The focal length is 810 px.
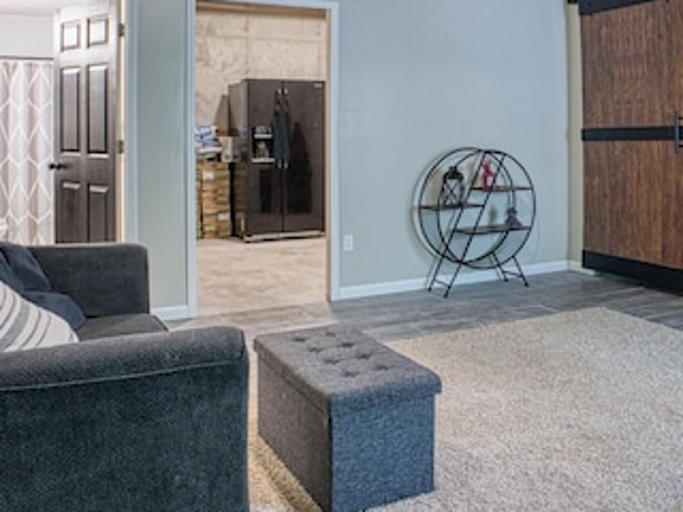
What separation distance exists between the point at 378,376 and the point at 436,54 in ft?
13.5

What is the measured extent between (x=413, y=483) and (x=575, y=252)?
464 centimetres

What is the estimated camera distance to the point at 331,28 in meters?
5.71

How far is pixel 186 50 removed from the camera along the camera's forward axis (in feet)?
17.4

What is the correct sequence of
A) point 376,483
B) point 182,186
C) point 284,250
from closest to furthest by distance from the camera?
point 376,483 < point 182,186 < point 284,250

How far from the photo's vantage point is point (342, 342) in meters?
2.88

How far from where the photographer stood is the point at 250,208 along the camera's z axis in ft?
31.0

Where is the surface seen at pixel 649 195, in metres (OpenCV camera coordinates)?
(2.28, -0.45, 5.76)

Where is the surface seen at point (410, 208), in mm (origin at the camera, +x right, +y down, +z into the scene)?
(528, -362, 6108)

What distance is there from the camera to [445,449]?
290 cm

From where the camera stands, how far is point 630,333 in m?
4.49

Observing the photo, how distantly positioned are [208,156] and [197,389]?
843 cm

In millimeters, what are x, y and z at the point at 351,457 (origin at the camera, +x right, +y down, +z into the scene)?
(32, 595, 2410)

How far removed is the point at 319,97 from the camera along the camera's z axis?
9609mm

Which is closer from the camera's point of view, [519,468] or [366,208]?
[519,468]

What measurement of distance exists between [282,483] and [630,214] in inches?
165

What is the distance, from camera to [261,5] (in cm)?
557

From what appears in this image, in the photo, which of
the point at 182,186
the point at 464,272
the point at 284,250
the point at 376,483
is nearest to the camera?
the point at 376,483

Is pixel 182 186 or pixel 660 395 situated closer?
pixel 660 395

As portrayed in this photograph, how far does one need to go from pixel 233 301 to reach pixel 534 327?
7.22 feet

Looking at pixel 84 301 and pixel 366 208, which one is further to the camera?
pixel 366 208

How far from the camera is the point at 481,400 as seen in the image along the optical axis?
3.45 metres

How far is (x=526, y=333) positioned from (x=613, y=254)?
1.98 meters
